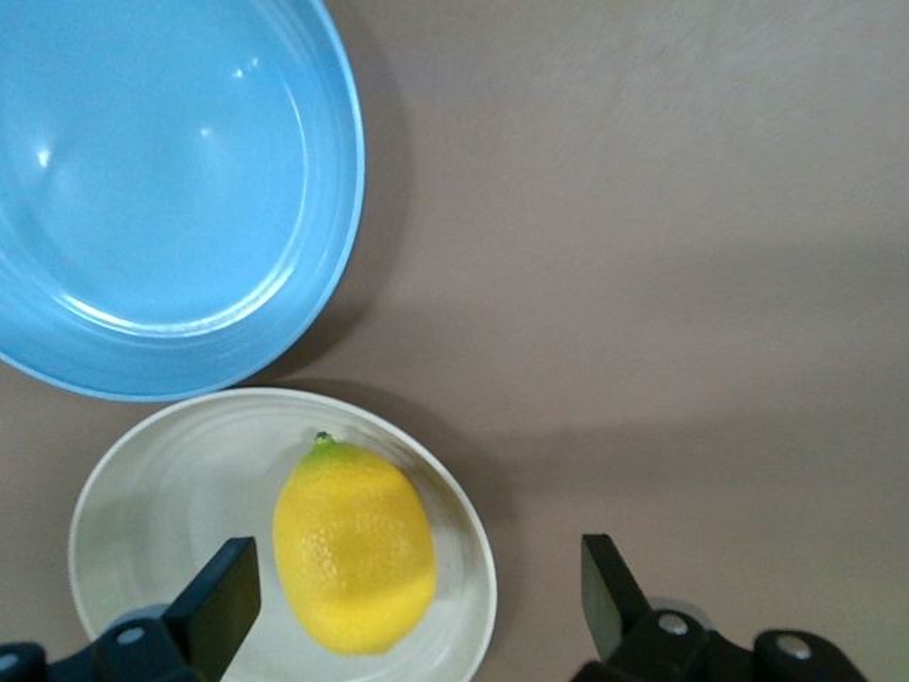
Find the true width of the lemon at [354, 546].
2.6 inches

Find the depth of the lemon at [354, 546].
8.5 inches

